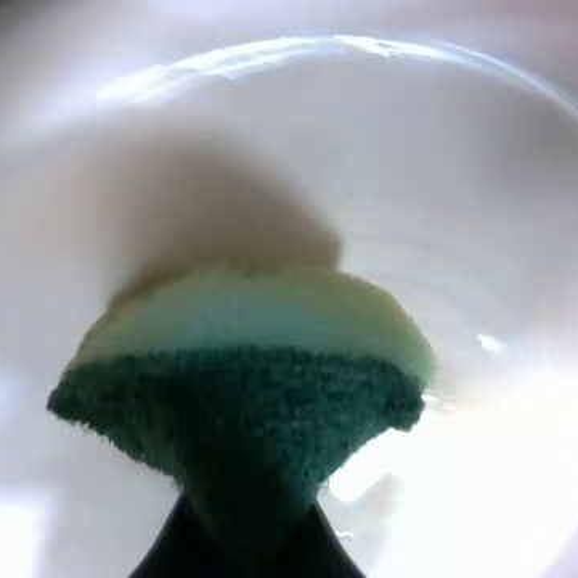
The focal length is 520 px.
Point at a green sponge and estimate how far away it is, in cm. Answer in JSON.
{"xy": [252, 368], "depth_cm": 6.9}
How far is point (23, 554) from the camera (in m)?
0.093
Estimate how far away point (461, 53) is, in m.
0.085
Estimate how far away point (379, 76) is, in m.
0.082
